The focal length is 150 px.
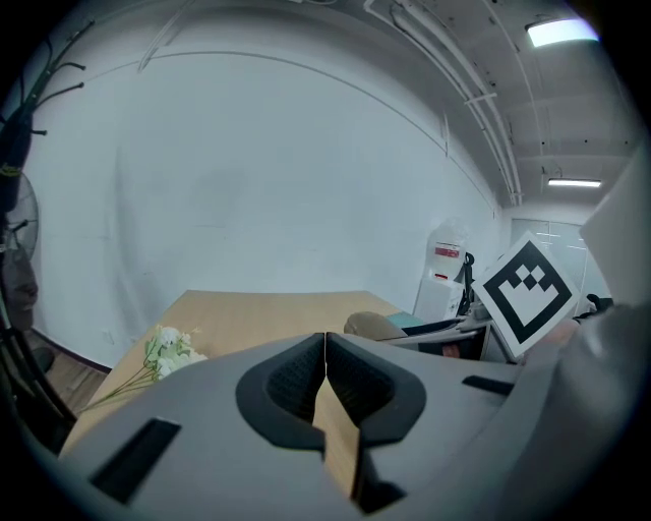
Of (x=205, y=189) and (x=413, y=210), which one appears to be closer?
(x=205, y=189)

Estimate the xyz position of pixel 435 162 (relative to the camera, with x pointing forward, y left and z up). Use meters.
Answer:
(1.240, -1.113, 0.986)

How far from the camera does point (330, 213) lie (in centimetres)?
85.3

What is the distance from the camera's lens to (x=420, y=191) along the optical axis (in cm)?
117.1

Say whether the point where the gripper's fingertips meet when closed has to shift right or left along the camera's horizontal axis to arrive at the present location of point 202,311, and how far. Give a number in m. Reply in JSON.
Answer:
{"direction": "left", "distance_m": 0.489}

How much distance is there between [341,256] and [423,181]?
3.516 ft

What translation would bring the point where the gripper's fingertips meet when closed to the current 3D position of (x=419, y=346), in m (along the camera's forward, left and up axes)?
(0.005, -0.075, -0.027)

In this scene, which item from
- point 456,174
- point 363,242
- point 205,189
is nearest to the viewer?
point 205,189

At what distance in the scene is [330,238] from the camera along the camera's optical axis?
87.9 cm

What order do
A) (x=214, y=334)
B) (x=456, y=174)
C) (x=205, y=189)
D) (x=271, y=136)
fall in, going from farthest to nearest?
(x=456, y=174)
(x=271, y=136)
(x=205, y=189)
(x=214, y=334)

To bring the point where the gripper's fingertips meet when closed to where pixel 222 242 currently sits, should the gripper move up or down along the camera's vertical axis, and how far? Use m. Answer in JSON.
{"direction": "up", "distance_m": 0.126}

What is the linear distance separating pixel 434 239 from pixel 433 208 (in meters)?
0.32

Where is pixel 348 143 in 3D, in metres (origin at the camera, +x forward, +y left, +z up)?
(0.826, -0.129, 0.711)

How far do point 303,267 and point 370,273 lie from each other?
0.49 m

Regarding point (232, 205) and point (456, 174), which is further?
point (456, 174)

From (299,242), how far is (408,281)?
39.84 inches

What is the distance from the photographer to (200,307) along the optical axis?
504 mm

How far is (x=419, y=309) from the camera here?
1326 mm

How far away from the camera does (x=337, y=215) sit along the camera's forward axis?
0.87 meters

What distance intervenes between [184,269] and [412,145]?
1.83 meters

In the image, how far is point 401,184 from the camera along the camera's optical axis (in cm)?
105.8

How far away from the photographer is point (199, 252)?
607 mm

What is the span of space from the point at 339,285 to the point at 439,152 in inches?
70.64

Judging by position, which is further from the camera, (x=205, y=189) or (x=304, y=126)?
(x=304, y=126)

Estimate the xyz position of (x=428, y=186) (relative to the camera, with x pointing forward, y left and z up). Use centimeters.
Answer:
(121.6, -94.7, 66.9)

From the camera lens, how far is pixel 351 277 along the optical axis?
98.6 cm

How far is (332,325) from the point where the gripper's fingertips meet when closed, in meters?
0.50
